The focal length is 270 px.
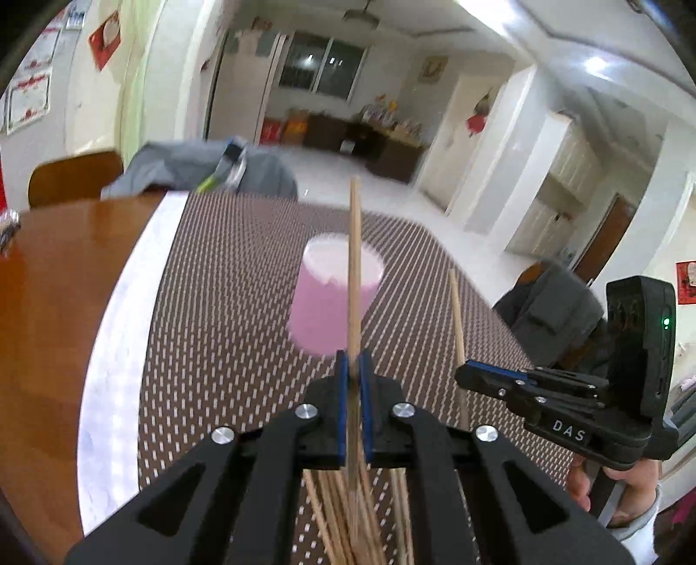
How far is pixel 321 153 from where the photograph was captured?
3809 millimetres

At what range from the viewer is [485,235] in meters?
3.133

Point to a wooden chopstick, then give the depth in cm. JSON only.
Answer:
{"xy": [355, 261], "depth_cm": 14.3}

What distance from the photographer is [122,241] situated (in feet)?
1.034

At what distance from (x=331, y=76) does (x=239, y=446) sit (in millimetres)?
4894

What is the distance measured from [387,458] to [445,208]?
3.729m

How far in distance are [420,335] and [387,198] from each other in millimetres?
2825

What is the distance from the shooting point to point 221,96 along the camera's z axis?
234.4 centimetres

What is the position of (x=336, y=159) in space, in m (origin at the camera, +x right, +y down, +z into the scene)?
(-0.201, -2.015, 3.757)

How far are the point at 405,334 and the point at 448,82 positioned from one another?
13.571 ft

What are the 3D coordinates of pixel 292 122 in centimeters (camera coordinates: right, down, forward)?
(-92.6, -272.7, 366.2)

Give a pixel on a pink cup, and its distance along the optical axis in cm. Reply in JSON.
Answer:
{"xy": [333, 300], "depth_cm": 23.6}

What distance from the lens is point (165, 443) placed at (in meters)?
0.162

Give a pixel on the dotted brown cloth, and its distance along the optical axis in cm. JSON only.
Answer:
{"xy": [218, 304], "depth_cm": 29.8}

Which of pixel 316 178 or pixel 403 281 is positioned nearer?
pixel 403 281

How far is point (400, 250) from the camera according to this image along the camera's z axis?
0.544m

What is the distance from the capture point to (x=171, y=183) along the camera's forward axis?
19.99 inches

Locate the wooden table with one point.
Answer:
(48, 296)

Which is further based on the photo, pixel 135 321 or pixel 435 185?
pixel 435 185

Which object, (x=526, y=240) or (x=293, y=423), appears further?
(x=526, y=240)

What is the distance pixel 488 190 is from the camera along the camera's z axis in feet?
8.656
